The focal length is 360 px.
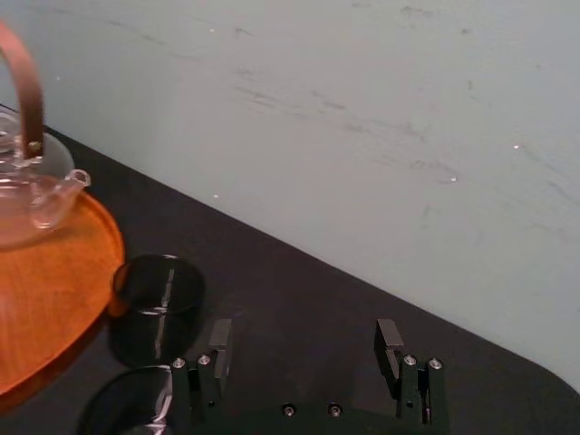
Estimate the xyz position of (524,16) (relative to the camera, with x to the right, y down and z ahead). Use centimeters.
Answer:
(20.5, -18.3, 31.3)

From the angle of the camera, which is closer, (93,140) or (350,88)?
(350,88)

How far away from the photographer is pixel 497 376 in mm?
378

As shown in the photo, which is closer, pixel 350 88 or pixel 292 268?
pixel 350 88

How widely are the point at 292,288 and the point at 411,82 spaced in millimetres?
252

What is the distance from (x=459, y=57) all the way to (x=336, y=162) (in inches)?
6.37

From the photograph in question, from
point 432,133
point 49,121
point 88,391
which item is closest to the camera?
point 88,391

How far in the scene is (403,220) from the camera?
0.419 m

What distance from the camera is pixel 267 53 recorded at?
40.3 centimetres

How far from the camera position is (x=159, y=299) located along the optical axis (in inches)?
12.04

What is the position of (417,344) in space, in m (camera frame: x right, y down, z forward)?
(0.134, 0.130, 0.380)

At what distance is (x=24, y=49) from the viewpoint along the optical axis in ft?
0.880

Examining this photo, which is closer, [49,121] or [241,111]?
[241,111]

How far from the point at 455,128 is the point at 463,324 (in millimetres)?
240

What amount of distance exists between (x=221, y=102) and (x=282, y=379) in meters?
0.327

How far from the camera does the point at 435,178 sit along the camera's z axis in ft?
1.282

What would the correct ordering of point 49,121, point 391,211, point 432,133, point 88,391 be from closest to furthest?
point 88,391, point 432,133, point 391,211, point 49,121

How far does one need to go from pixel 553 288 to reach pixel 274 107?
375mm

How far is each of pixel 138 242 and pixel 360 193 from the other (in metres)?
0.257

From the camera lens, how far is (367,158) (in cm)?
40.7

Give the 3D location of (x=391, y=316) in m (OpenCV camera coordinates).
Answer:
(0.115, 0.107, 0.408)

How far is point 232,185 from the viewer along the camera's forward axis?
481 mm

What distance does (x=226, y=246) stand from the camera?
0.428 metres
